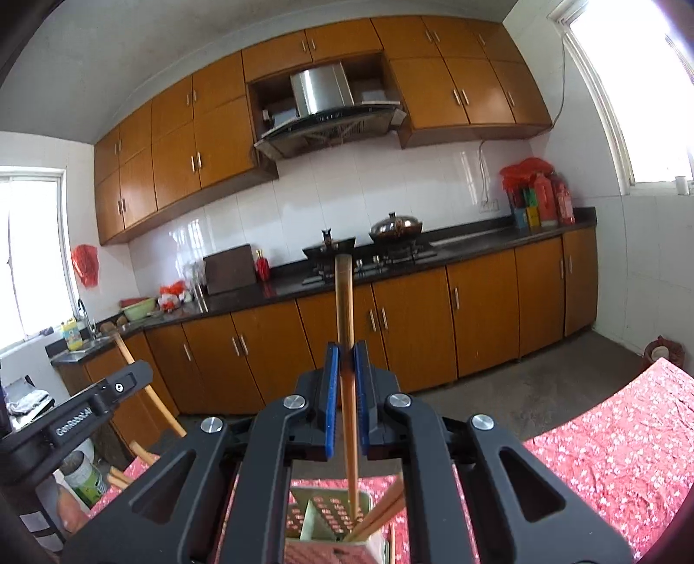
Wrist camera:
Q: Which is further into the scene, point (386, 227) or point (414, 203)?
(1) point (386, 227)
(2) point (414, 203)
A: 2
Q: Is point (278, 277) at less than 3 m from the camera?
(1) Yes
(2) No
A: 1
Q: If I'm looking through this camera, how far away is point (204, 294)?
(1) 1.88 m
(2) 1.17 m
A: 1
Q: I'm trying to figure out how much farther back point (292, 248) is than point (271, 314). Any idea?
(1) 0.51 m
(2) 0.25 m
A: 1
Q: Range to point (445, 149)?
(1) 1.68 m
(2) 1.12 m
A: 1
